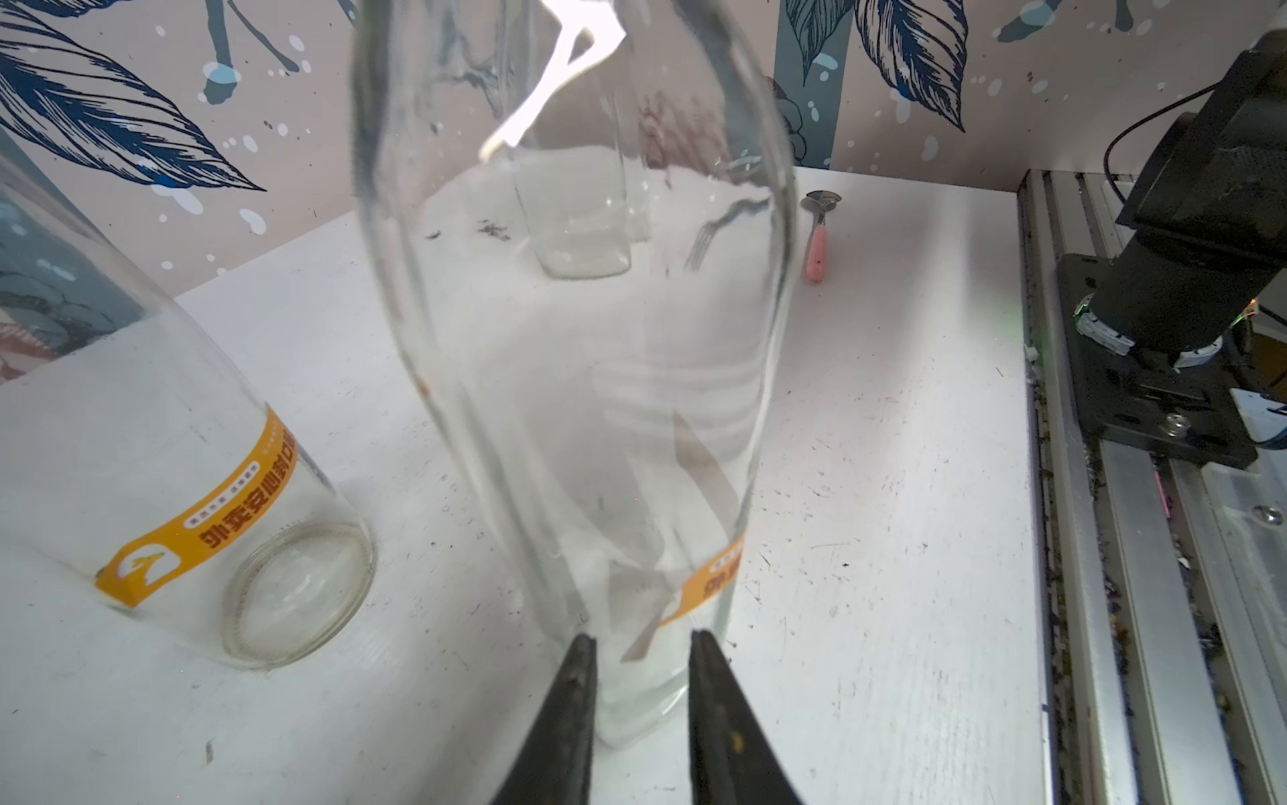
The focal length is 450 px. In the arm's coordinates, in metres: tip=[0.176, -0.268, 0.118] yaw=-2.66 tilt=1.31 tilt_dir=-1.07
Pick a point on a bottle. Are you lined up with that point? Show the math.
Bottle: at (163, 488)
Spot straight below the gripper: (662, 772)
Offset right in the image ≈ -0.145 m
Offset up in the image ≈ 0.048 m
Image right, in the arm's axes = (cos(yaw), sin(yaw)) = (cos(-2.66), sin(-2.66)) = (-0.886, -0.463)
Image up, in the arm's axes = (-sin(yaw), cos(yaw)) = (0.463, -0.886)
Move = offset right × image right + offset up × image up = -0.145 × (-0.886, -0.463) + 0.048 × (0.463, -0.886) = (0.151, 0.025) m
Goal = tip + move = (0.176, -0.268) + (0.151, 0.025) = (0.327, -0.243) m
Distance to move = √(0.151² + 0.025²) = 0.153 m
Lined up (within 0.02 m)? 0.153 ≥ 0.02, so no
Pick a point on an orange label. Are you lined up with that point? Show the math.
Orange label: at (167, 551)
Spot straight below the gripper: (662, 772)
Offset right in the image ≈ -0.151 m
Offset up in the image ≈ 0.038 m
Image right, in the arm's axes = (cos(yaw), sin(yaw)) = (cos(-2.66), sin(-2.66)) = (-0.886, -0.463)
Image up, in the arm's axes = (-sin(yaw), cos(yaw)) = (0.463, -0.886)
Move = offset right × image right + offset up × image up = -0.151 × (-0.886, -0.463) + 0.038 × (0.463, -0.886) = (0.151, 0.036) m
Goal = tip + move = (0.176, -0.268) + (0.151, 0.036) = (0.327, -0.232) m
Distance to move = √(0.151² + 0.036²) = 0.155 m
Lined up (within 0.02 m)? 0.155 ≥ 0.02, so no
